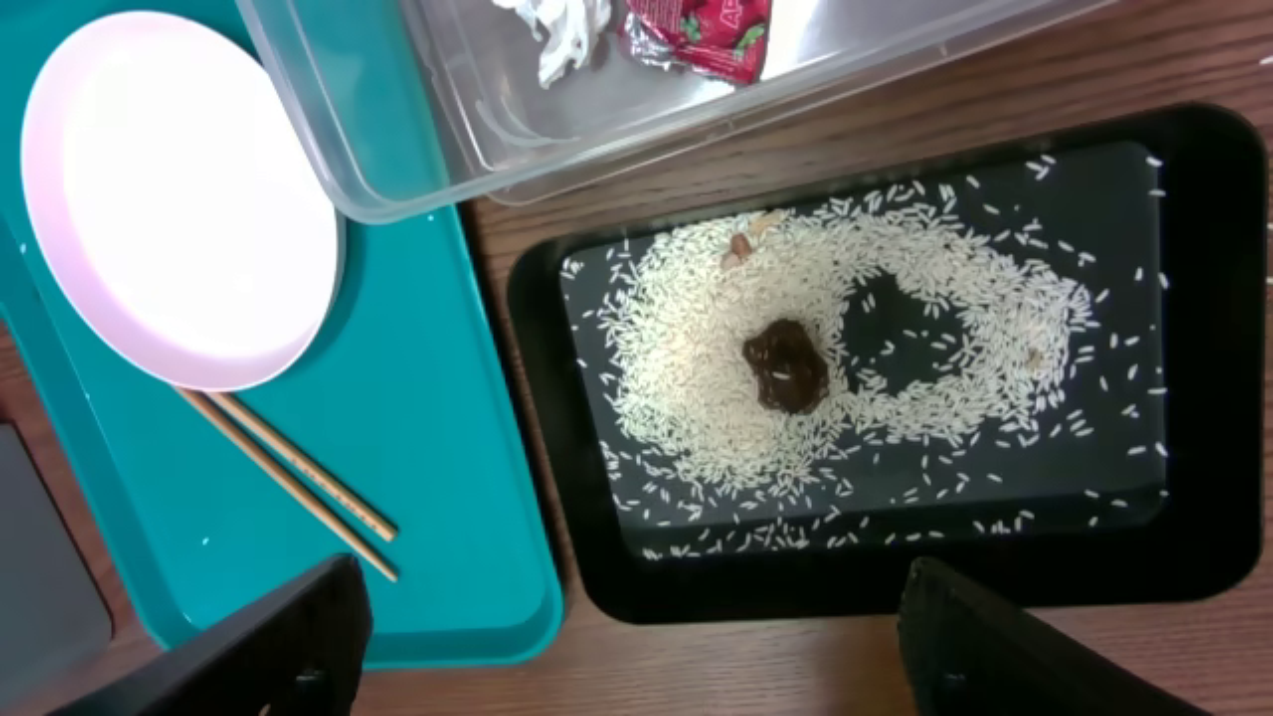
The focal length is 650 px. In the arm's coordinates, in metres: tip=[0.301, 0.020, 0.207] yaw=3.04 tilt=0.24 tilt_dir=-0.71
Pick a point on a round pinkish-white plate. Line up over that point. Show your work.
Round pinkish-white plate: at (187, 221)
Going straight down, the gripper lands at: (725, 303)
Error right in the image ≈ -0.285 m
Error up in the image ≈ 0.029 m
Image right, in the arm's axes = (cos(yaw), sin(yaw)) = (cos(3.04), sin(3.04)) = (-0.995, 0.101)
Image up, in the arm's axes = (-sin(yaw), cos(yaw)) = (-0.101, -0.995)
Move = error right × image right + error up × image up = -0.285 × (-0.995, 0.101) + 0.029 × (-0.101, -0.995) = (0.281, -0.058) m
Goal = tip + move = (0.301, 0.020) + (0.281, -0.058) = (0.582, -0.038) m
Distance to move = √(0.281² + (-0.058)²) = 0.287 m
Already lined up (within 0.02 m)? 0.287 ≥ 0.02, so no
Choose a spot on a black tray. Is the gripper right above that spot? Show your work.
Black tray: at (1174, 547)
Going straight down, the gripper lands at: (725, 303)
Error right in the image ≈ 0.197 m
Error up in the image ≈ -0.095 m
Image right, in the arm's axes = (cos(yaw), sin(yaw)) = (cos(3.04), sin(3.04)) = (-0.995, 0.101)
Image up, in the arm's axes = (-sin(yaw), cos(yaw)) = (-0.101, -0.995)
Move = error right × image right + error up × image up = 0.197 × (-0.995, 0.101) + (-0.095) × (-0.101, -0.995) = (-0.186, 0.114) m
Goal = tip + move = (0.301, 0.020) + (-0.186, 0.114) = (0.115, 0.134) m
Distance to move = √((-0.186)² + 0.114²) = 0.218 m
Lined up (within 0.02 m)? 0.218 ≥ 0.02, so no
